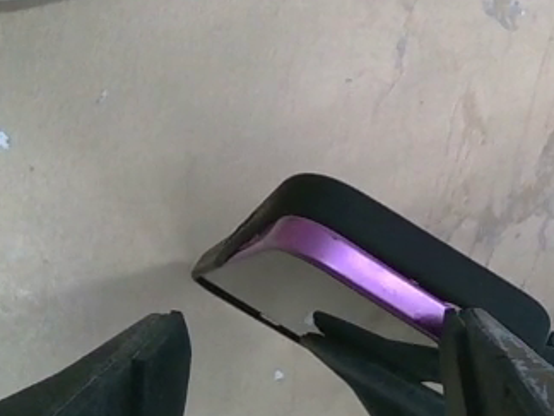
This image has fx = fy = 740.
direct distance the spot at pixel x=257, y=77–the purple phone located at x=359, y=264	0.166 metres
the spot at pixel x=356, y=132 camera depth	0.342 metres
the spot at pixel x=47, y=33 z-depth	0.249 metres
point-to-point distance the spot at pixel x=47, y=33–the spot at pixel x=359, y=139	0.151 metres
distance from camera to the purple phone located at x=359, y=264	0.151 metres
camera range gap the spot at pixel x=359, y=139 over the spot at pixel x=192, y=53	0.061 metres
